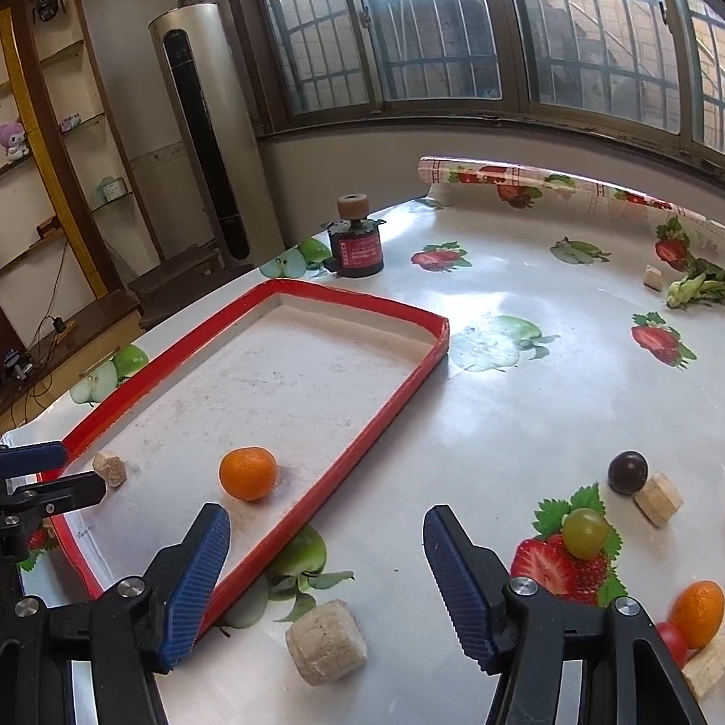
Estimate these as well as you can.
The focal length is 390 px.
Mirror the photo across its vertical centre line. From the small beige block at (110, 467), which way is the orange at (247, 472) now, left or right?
left
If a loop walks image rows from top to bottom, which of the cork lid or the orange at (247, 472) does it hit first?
the cork lid
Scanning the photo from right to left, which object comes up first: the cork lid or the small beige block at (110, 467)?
the cork lid
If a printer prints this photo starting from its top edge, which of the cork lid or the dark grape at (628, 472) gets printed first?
the cork lid
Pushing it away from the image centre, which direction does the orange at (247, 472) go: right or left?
left
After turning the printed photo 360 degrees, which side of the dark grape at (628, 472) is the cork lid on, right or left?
left
